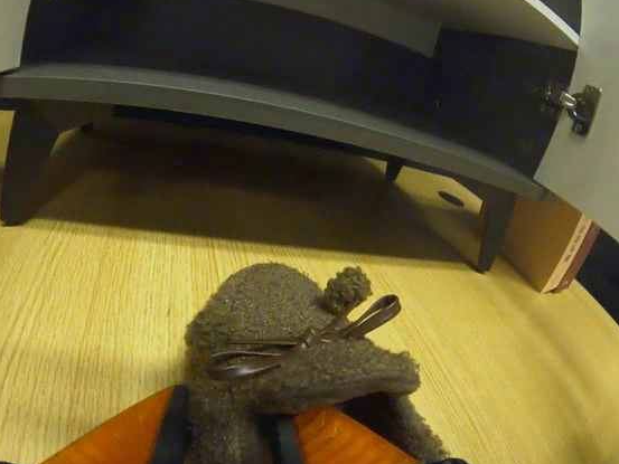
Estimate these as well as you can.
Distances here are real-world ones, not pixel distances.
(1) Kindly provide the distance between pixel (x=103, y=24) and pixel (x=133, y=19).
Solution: Around 0.041 metres.
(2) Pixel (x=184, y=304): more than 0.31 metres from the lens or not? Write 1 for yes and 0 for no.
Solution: 0
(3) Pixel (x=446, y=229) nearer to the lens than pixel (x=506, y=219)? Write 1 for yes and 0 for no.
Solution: 0
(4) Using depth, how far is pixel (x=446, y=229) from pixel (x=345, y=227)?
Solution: roughly 0.183 metres
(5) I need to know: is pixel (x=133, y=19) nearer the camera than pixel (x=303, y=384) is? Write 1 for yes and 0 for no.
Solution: 0
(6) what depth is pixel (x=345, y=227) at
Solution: Maybe 0.367 metres.
